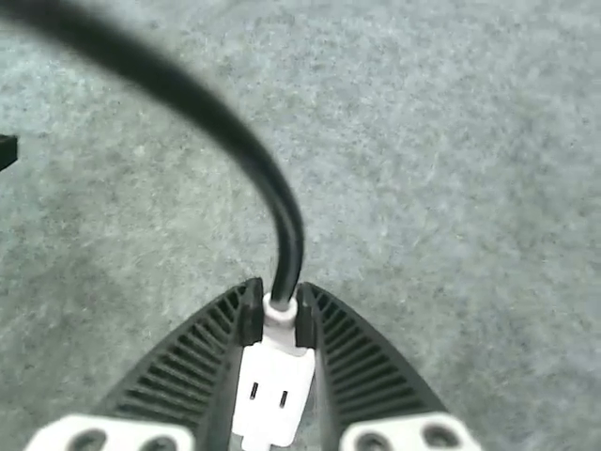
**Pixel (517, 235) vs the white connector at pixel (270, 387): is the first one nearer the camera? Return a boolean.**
False

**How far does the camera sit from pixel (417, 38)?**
~0.231 m

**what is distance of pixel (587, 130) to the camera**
~0.216 m

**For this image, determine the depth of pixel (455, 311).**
~0.192 m

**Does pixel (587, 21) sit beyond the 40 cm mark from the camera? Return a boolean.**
False

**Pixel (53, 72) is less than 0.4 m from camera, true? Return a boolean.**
True

